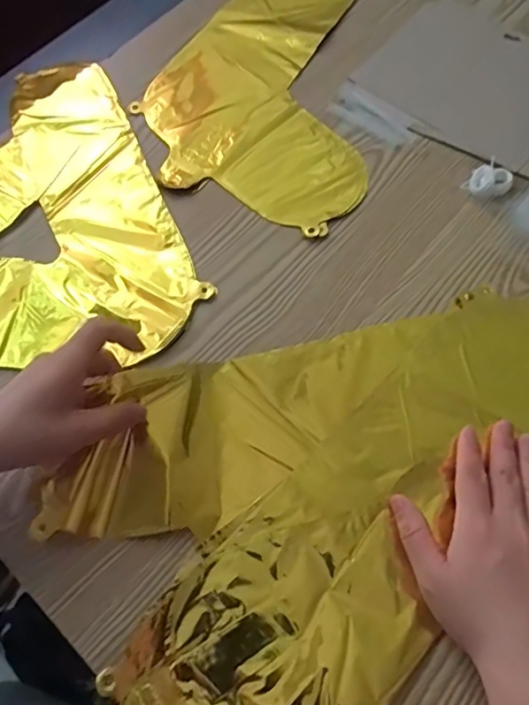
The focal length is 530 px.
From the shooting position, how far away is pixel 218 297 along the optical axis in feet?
1.413

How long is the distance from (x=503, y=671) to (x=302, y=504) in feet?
0.450

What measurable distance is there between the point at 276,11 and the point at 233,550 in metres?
0.576

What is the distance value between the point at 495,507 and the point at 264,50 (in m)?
0.499

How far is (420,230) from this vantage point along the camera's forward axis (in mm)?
461

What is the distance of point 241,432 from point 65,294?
18.7 cm

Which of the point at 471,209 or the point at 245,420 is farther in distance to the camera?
the point at 471,209

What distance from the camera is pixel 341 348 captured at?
41.1 centimetres

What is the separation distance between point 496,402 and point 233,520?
208mm

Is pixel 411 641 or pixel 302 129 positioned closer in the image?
pixel 411 641

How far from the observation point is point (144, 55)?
1.832ft

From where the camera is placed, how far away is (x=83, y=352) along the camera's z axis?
1.066 feet

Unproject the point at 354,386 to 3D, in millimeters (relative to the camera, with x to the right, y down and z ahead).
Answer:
(65, 25, 398)

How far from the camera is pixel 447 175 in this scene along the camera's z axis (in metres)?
0.487

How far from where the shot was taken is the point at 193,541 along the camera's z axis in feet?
1.136

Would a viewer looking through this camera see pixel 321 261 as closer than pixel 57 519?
No

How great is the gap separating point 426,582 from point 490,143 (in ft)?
1.511

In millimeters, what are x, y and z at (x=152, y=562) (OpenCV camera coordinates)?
(-74, 137, 342)

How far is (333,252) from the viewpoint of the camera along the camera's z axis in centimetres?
45.3

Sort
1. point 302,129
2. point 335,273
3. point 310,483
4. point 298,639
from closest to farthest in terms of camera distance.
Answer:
point 298,639 < point 310,483 < point 335,273 < point 302,129

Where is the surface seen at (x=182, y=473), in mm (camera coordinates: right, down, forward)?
(-57, 82, 359)

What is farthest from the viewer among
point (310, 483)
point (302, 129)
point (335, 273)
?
point (302, 129)

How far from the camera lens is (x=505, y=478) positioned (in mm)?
353
